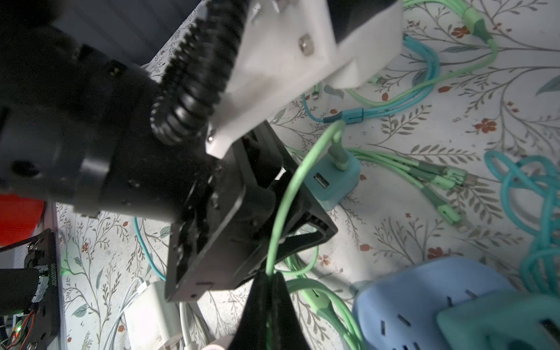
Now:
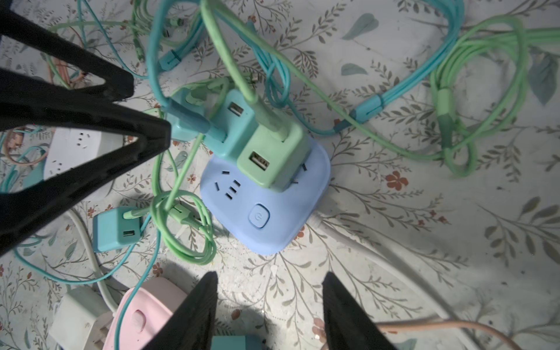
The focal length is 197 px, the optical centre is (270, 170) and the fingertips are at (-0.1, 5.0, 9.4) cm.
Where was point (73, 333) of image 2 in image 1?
[143, 336]
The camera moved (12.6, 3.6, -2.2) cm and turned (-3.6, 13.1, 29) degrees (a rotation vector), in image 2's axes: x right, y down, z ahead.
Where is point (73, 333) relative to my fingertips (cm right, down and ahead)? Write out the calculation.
In image 1: (143, 336)
Lens distortion: small
With the camera's turn undone = (143, 336) rotated by (3.6, -13.1, -29) degrees = (190, 389)
Parallax in x = 190 − 73 = 117 px
Pixels from centre = 190 − 270 = -80 px
Depth = (focal length × move right − pixels from centre × move ahead) / parallax = (197 × 12.6 − (-80) × (-2.2)) / 117 = (2482.2 − 176) / 117 = 2306.2 / 117 = 19.7 cm
Right of the camera ≈ -19.8 cm
Down from the camera ≈ 15.4 cm
From the fingertips = (right, down, depth) − fingertips = (-19.8, 15.4, 19.7) − (-0.1, 5.0, 9.4) = (-19.7, 10.4, 10.3) cm
Between the fingers? no
